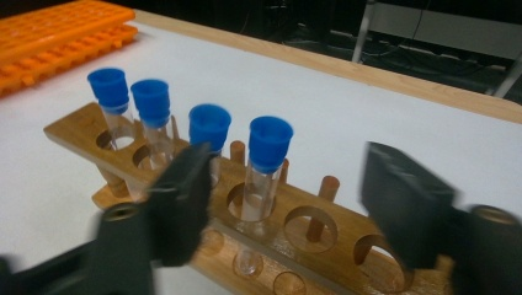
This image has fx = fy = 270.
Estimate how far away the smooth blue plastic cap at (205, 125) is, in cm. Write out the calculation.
Actual span ~ 1.4 cm
Edges: (190, 120), (227, 132)
Span in the image = sqrt((227 - 190)**2 + (132 - 120)**2) = 39 px
Distance from the camera = focal length * actual span / span in the image = 270 * 1.4 / 39 = 9.7 cm
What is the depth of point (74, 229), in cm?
20.5
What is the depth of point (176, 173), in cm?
7.1
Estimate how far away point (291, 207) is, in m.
0.12
